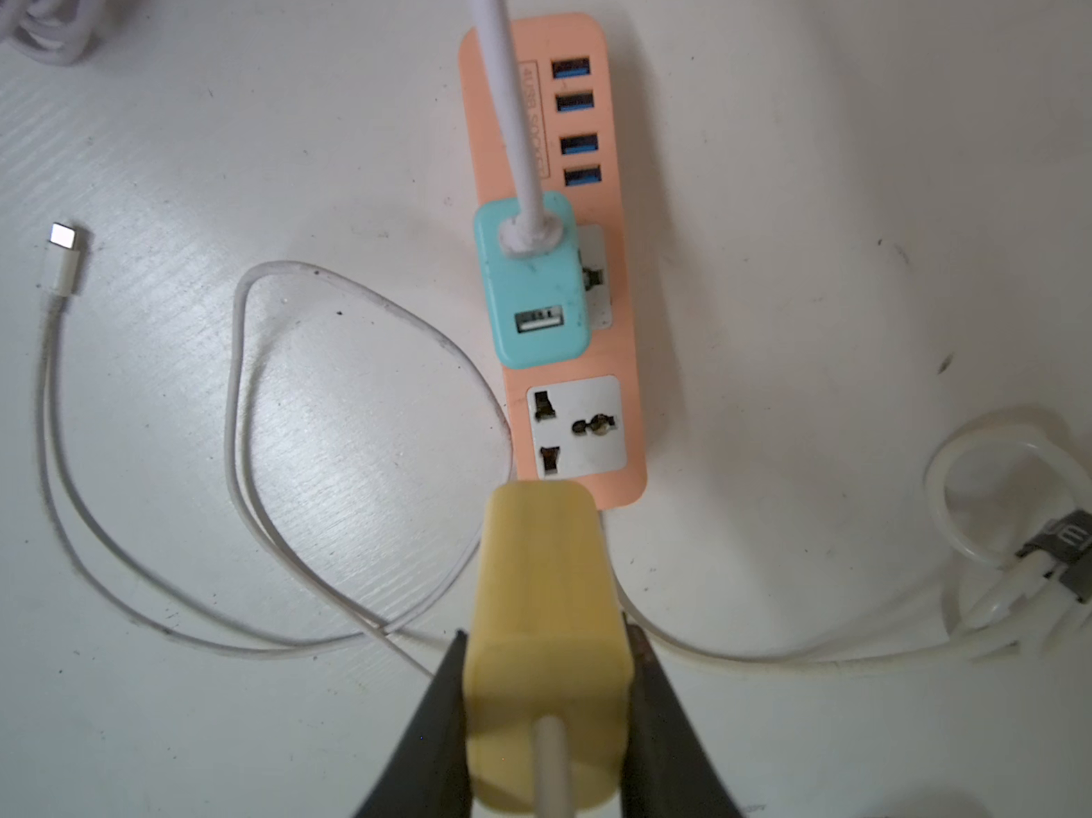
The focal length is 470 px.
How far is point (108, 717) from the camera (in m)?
0.21
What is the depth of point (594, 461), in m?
0.18
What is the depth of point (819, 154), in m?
0.19
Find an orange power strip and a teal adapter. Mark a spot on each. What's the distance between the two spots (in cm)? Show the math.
Orange power strip: at (553, 39), depth: about 15.1 cm
Teal adapter: at (535, 288), depth: about 14.2 cm
Gap in the image plane: about 7.7 cm
Depth gap = 15.1 - 14.2 = 0.9 cm
Distance = sqrt(gap in the image plane^2 + depth gap^2) = sqrt(7.7^2 + 0.9^2) = 7.8 cm
